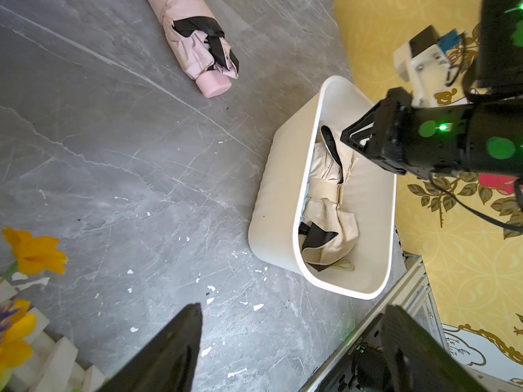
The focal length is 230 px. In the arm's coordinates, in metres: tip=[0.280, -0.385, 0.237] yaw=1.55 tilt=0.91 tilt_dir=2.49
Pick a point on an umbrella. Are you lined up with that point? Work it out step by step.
Umbrella: at (194, 32)
Where the gripper would land if it went straight down: (173, 269)
Gap right in the picture ≈ -0.013 m (measured in the arm's xy plane; from this camera angle, the point appears right of the landing spot)
Gap up in the picture ≈ 0.266 m
Picture right, in the arm's axes = (cos(yaw), sin(yaw)) = (cos(1.55), sin(1.55)) = (0.021, 1.000)
Picture up, in the arm's axes = (-sin(yaw), cos(yaw)) = (-1.000, 0.021)
Move = gap right * picture right + gap up * picture up = -0.013 * (0.021, 1.000) + 0.266 * (-1.000, 0.021) = (-0.266, -0.007) m
Goal = tip + move = (0.280, -0.385) + (-0.266, -0.007) = (0.014, -0.392) m
Length of the move = sqrt((-0.266)^2 + (-0.007)^2) = 0.266 m
Lined up (within 0.02 m)? 0.266 >= 0.02, so no
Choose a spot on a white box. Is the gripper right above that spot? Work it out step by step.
White box: at (339, 104)
Where the gripper would land if it went straight down: (173, 269)
Gap right in the picture ≈ 0.185 m
Gap up in the picture ≈ 0.216 m
Picture right, in the arm's axes = (cos(yaw), sin(yaw)) = (cos(1.55), sin(1.55)) = (0.021, 1.000)
Picture up, in the arm's axes = (-sin(yaw), cos(yaw)) = (-1.000, 0.021)
Move = gap right * picture right + gap up * picture up = 0.185 * (0.021, 1.000) + 0.216 * (-1.000, 0.021) = (-0.212, 0.190) m
Goal = tip + move = (0.280, -0.385) + (-0.212, 0.190) = (0.068, -0.195) m
Length of the move = sqrt((-0.212)^2 + 0.190^2) = 0.285 m
Lined up (within 0.02 m)? 0.285 >= 0.02, so no
